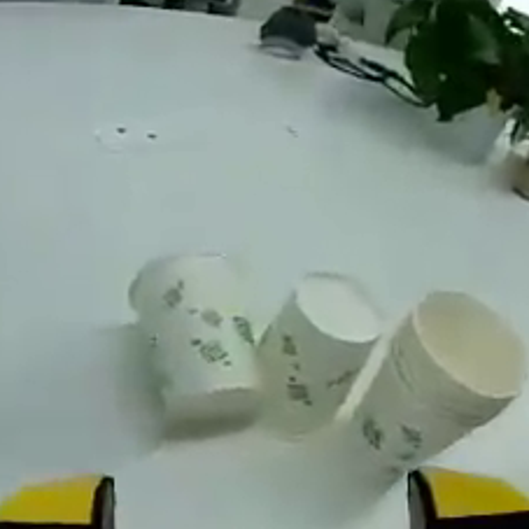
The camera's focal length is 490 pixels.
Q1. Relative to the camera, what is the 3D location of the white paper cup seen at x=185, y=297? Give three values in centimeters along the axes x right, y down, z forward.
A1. -3.8, 2.6, 26.6

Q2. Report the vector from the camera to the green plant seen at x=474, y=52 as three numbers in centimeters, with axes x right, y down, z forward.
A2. 33.6, -30.1, 66.1

